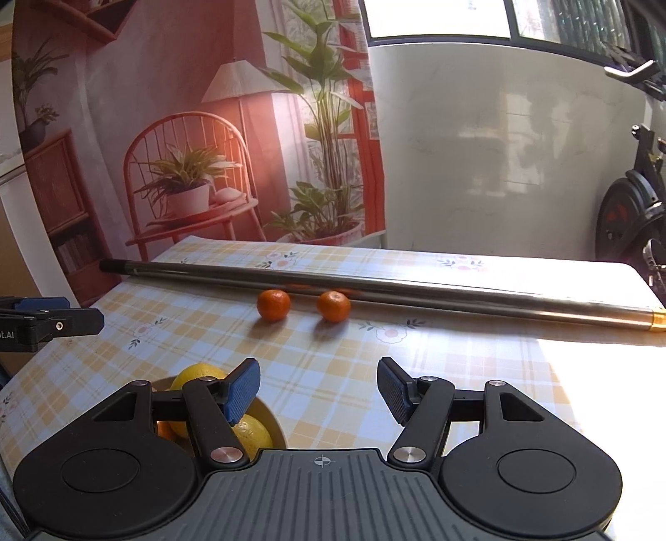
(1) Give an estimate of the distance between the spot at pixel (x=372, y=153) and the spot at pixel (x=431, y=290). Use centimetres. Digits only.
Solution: 91.0
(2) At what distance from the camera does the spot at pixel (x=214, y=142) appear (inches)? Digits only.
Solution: 33.3
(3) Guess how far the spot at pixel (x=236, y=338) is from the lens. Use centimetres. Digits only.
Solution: 33.6
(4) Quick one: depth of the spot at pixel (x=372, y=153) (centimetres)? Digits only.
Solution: 106.5
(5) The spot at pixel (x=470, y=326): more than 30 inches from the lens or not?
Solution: No.
